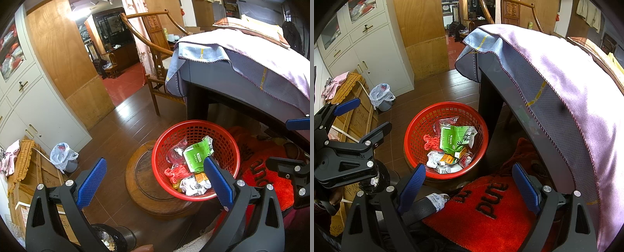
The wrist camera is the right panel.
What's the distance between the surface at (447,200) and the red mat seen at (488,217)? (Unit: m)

0.099m.

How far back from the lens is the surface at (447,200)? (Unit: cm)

22.8cm.

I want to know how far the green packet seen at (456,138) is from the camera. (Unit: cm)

29.3cm.

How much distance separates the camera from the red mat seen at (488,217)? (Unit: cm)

17.5cm.

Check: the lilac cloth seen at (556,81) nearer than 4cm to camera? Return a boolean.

False

